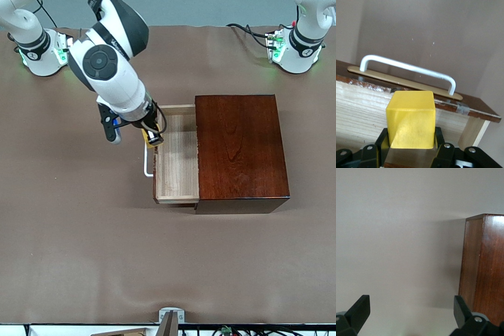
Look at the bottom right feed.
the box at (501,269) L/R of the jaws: right
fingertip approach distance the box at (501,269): 9.2 in
